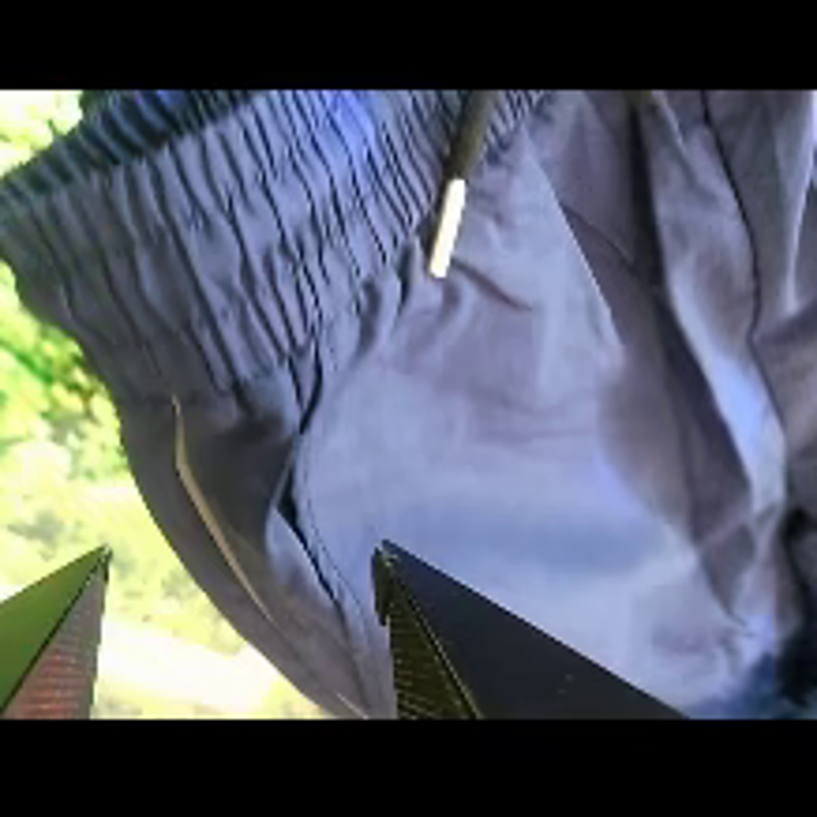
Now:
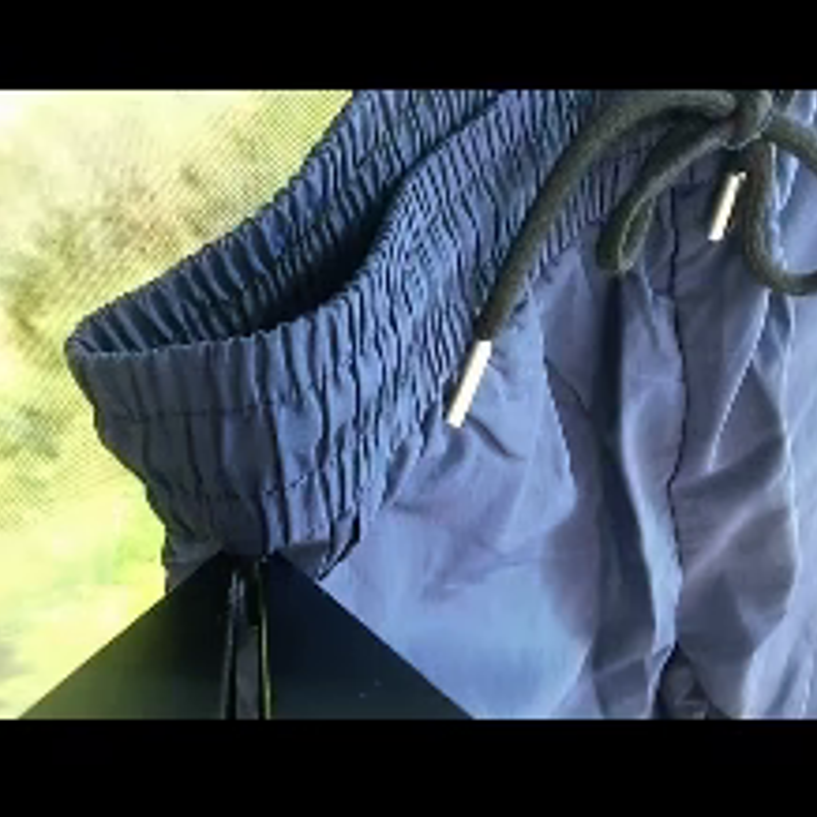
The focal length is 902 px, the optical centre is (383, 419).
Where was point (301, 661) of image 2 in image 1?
on the gripper
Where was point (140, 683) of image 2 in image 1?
on the gripper
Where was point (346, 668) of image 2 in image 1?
on the gripper
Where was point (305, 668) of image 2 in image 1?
on the gripper
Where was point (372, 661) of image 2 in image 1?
on the gripper
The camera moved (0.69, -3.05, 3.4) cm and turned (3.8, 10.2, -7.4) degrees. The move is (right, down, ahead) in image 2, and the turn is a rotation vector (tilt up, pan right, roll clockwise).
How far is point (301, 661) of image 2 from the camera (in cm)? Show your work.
Same point in image 1: it moves with the camera, so can't triangulate
Depth ≈ 11.3 cm
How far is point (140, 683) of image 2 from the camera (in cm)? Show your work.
Same point in image 1: it moves with the camera, so can't triangulate
Depth ≈ 10.5 cm
